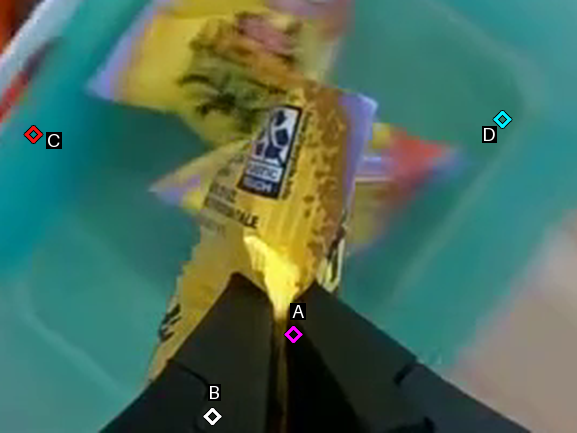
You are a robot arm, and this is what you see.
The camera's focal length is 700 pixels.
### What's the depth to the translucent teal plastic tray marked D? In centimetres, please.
It's 23.0 cm away.

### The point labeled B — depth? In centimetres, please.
The depth is 6.4 cm.

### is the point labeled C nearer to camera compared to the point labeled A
No.

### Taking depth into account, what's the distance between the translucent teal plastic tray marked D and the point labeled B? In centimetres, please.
Looks like 18.8 cm.

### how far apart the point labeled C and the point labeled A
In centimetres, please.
Roughly 13.5 cm in a straight line.

